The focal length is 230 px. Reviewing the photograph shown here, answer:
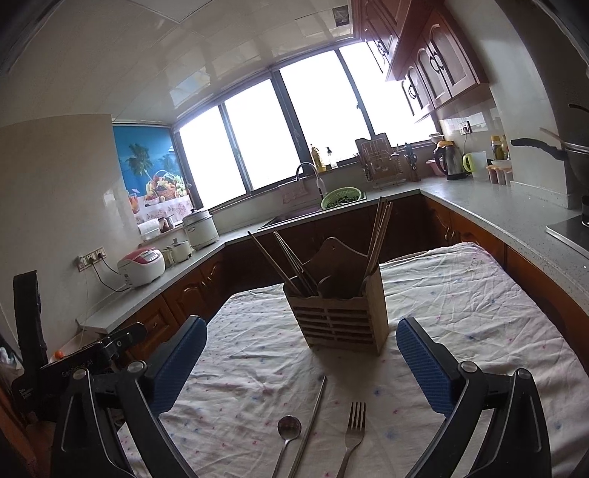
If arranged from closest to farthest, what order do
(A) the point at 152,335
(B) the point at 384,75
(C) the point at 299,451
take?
(C) the point at 299,451, (A) the point at 152,335, (B) the point at 384,75

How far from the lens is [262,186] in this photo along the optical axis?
2347 mm

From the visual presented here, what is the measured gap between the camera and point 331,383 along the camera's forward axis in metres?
0.302

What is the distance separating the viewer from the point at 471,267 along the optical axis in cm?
42.7

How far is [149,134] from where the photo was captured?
197.0 centimetres

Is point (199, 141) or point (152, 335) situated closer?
point (152, 335)

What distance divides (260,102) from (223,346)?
2.307 m

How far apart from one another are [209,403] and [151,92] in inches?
89.75

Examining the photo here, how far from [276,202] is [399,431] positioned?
205.1 centimetres

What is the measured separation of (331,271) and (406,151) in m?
1.544

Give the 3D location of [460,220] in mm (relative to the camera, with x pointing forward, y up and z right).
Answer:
(734, 80, 642)

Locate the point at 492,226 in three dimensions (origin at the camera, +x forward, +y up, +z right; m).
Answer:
(0.457, 0.043, 0.533)

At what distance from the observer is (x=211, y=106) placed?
2155mm

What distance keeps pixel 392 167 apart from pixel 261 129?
1344mm

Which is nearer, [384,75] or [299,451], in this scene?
[299,451]

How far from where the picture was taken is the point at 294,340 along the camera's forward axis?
0.439 meters

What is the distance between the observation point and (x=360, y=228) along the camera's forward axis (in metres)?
1.440

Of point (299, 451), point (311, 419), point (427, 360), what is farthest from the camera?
point (311, 419)

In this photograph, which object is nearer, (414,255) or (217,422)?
(217,422)

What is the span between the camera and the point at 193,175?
2.500m

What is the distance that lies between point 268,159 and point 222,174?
56.4cm

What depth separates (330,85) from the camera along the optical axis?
186.3 centimetres

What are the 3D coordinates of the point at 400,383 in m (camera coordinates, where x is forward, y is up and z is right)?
(0.253, -0.199, 0.147)
